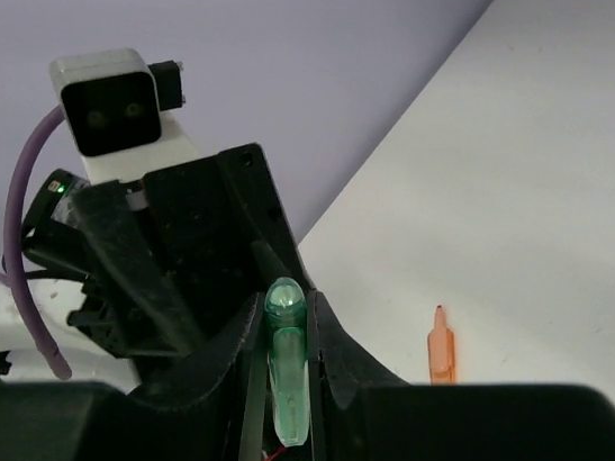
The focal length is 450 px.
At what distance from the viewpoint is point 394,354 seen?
1.619 ft

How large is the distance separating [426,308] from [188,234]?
0.37m

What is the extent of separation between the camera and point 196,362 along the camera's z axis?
0.09 metres

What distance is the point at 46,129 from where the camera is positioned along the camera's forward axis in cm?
22.1

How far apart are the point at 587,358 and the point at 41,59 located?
67.8 cm

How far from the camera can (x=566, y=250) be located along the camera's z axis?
41.9 cm

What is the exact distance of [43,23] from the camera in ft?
1.80

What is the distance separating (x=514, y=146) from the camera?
0.54 m

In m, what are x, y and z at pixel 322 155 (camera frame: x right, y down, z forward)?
(0.024, -0.126, 0.757)

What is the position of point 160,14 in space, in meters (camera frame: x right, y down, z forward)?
(-0.199, -0.293, 0.605)

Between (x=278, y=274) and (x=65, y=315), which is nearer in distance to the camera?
(x=278, y=274)

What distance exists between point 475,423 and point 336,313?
22.86 inches

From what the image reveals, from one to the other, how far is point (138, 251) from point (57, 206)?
0.11m

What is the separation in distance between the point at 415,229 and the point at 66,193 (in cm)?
43.0

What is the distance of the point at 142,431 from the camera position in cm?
4.1

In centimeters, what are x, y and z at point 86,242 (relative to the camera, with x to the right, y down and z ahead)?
(-9.5, 0.5, 18.8)

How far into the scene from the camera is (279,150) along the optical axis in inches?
28.62

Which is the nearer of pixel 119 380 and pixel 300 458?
pixel 119 380

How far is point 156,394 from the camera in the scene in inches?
2.74

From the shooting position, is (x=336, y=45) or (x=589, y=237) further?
(x=336, y=45)

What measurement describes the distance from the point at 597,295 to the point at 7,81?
0.69m

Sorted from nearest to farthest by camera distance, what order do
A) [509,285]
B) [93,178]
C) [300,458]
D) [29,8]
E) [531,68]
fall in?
[93,178]
[509,285]
[300,458]
[29,8]
[531,68]

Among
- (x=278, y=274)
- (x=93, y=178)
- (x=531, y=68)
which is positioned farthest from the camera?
(x=531, y=68)
